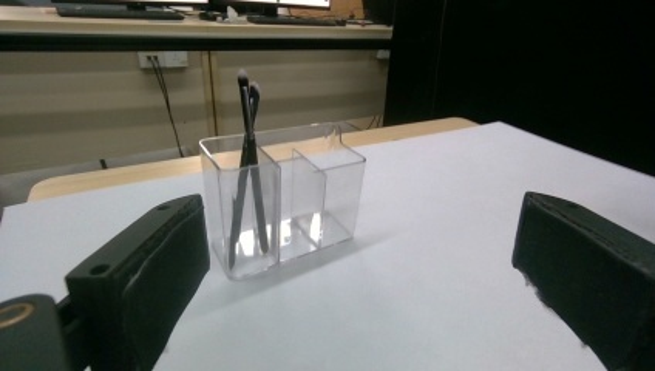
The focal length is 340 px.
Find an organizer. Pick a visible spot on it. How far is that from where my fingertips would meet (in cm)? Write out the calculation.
Where the fingertips would meet: at (356, 207), depth ≈ 11.4 cm
Organizer: at (303, 181), depth ≈ 26.1 cm
Ahead = object depth − fingertip depth = 26.1 − 11.4 = 14.7 cm
Right of the fingertips ≈ -2.9 cm
Down from the fingertips ≈ -1.1 cm
Total distance = √(ahead² + right² + down²) = √(14.7² + (-2.9)² + (-1.1)²) = 15.0 cm
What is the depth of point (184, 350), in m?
0.218
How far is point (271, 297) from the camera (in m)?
0.261
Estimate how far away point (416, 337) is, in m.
0.239
